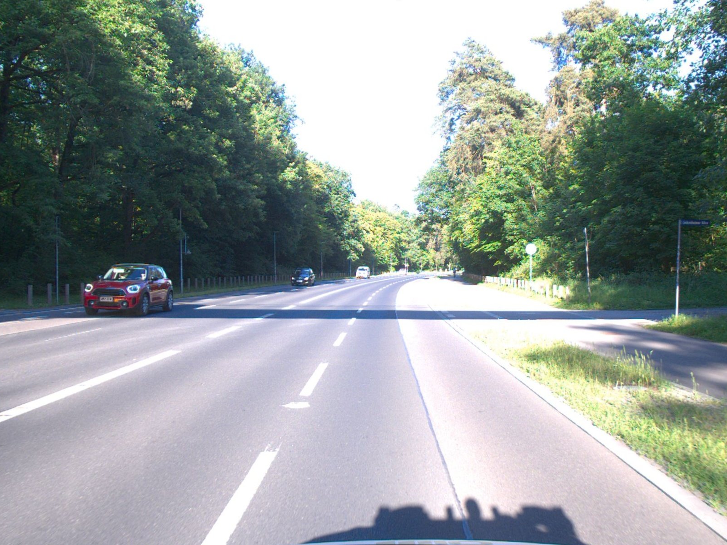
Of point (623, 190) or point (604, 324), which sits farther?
point (623, 190)

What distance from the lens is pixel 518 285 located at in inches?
1893

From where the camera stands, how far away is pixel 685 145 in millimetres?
37042

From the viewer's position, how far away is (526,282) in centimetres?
4439

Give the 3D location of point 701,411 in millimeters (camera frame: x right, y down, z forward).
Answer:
(3654, 1439, 7796)

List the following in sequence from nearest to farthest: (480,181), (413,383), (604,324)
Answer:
(413,383)
(604,324)
(480,181)

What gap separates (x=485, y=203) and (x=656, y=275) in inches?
1226

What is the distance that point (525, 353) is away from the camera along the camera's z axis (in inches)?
533

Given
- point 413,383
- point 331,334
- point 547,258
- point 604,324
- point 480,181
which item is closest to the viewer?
point 413,383

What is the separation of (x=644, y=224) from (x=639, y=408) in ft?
98.4

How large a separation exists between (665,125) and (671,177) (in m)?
2.50

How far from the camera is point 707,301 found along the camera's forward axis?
3024 centimetres

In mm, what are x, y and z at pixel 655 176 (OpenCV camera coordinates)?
(14035, -4383, 34602)

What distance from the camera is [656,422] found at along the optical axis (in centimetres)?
729

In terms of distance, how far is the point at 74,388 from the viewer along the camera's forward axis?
959cm

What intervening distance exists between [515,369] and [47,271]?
32.1m

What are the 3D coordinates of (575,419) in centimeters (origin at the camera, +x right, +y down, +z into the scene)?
(230, 152, 787)

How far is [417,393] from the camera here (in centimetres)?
922

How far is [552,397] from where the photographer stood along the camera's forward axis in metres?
9.16

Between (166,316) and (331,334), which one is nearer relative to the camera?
(331,334)

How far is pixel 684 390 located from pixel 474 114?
65232mm

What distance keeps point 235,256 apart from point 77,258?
1352 inches

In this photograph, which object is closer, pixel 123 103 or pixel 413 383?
pixel 413 383
